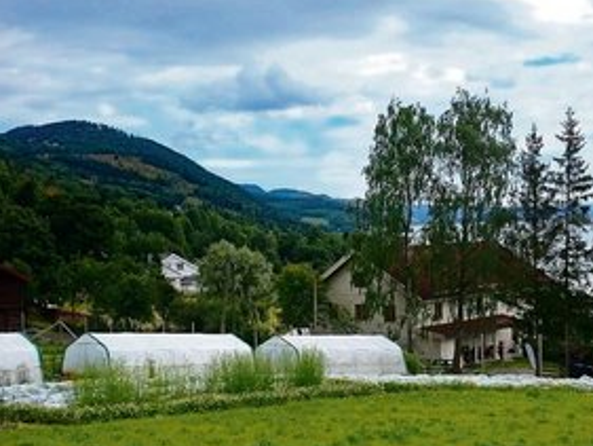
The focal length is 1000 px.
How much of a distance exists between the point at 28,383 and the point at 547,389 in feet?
59.7

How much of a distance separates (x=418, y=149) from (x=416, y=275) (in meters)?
6.72

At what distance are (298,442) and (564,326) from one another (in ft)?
106

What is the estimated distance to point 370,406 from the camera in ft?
91.9

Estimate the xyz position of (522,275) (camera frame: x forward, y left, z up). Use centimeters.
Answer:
(5118, -1164, -273)

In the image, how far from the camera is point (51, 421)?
24.1 meters

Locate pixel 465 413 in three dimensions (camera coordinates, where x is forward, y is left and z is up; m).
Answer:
(25.94, -4.43, -4.99)

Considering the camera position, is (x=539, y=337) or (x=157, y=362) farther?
(x=539, y=337)

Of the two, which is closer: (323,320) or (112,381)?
(112,381)

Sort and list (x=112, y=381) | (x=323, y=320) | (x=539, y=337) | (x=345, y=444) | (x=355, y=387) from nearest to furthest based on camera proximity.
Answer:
1. (x=345, y=444)
2. (x=112, y=381)
3. (x=355, y=387)
4. (x=539, y=337)
5. (x=323, y=320)

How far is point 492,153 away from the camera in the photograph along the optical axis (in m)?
50.8

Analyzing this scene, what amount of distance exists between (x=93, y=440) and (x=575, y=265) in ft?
116

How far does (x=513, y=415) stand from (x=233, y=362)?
1078 centimetres

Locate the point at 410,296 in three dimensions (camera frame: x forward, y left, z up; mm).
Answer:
(50587, -5808, -3773)

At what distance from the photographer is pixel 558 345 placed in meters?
56.2

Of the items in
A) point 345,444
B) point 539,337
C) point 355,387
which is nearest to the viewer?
point 345,444

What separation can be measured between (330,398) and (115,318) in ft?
141

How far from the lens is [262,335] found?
6650cm

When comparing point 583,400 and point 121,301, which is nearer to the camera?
point 583,400

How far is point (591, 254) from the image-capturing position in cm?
5021

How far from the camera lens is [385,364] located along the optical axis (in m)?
44.8

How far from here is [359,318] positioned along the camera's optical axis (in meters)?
66.7

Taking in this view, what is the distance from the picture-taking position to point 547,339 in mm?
53275
